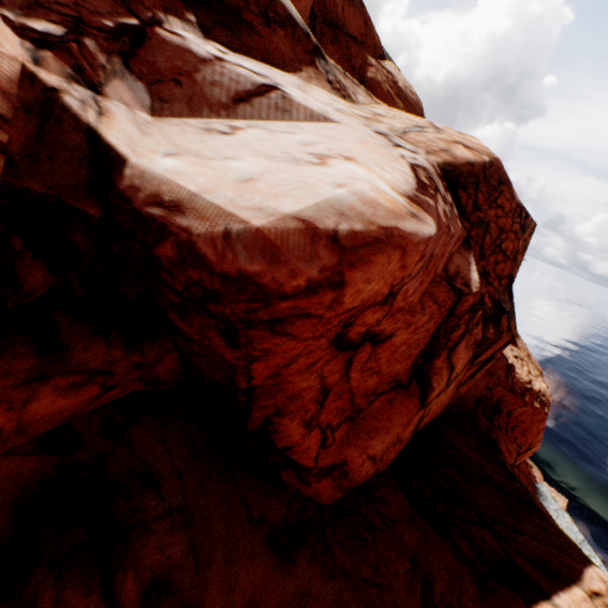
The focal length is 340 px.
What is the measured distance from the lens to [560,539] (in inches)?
315

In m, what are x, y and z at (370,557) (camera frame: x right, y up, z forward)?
(1.24, -4.69, 6.23)

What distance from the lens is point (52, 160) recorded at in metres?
4.85

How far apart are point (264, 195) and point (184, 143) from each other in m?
2.33

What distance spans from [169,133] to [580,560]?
12392mm

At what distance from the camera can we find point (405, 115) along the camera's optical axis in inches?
476

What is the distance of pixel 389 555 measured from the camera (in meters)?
6.42

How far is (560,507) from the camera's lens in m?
32.2

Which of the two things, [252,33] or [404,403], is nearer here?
[404,403]

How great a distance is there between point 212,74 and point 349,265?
5.69 meters

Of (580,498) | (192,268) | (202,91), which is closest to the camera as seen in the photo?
(192,268)

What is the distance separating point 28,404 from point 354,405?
5121mm

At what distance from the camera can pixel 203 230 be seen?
4139 mm

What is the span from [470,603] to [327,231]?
736cm

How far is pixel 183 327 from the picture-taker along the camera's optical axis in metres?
4.86

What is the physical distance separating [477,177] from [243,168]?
24.3 feet

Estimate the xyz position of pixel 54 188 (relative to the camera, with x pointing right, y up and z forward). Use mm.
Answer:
(-3386, 1574, 4861)

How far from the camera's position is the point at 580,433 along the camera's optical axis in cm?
4778

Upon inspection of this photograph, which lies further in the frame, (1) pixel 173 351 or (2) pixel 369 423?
(2) pixel 369 423

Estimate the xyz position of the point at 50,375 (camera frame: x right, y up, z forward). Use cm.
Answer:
(-299, -85, 420)

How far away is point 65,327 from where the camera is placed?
4.35 metres

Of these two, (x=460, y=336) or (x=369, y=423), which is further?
(x=460, y=336)

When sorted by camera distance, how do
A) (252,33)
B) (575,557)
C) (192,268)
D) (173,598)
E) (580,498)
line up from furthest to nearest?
1. (580,498)
2. (252,33)
3. (575,557)
4. (173,598)
5. (192,268)
